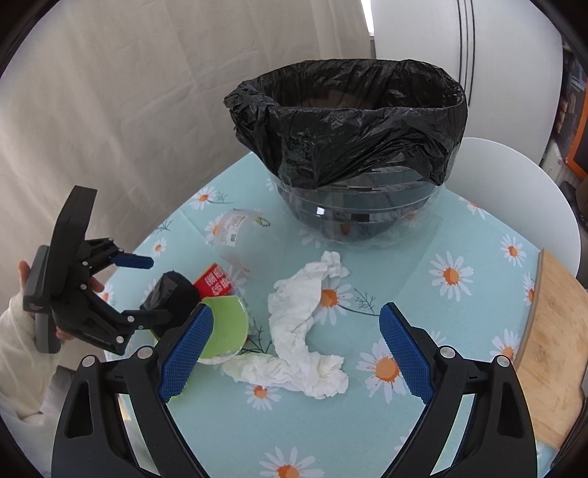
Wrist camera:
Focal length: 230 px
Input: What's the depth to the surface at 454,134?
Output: 133 mm
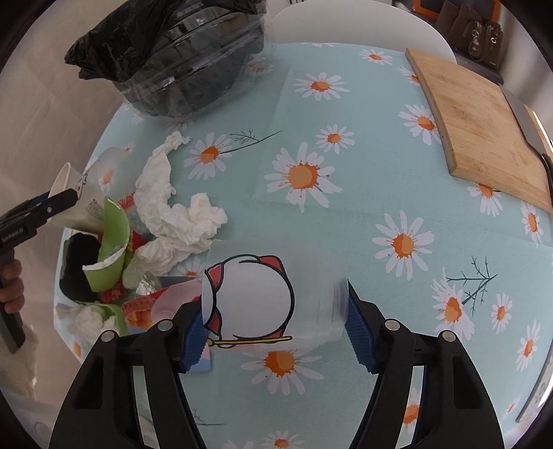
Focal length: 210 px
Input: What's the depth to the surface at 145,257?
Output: 168 mm
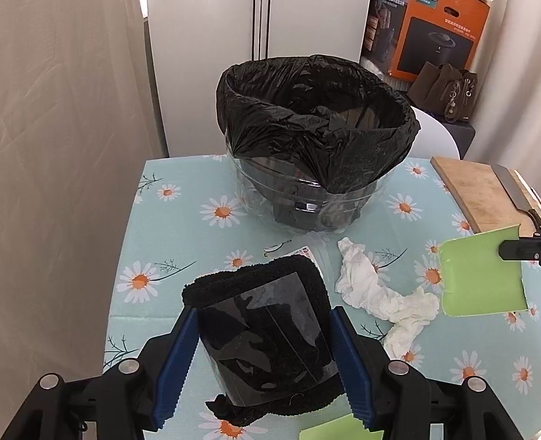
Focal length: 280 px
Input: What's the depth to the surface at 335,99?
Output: 443 mm
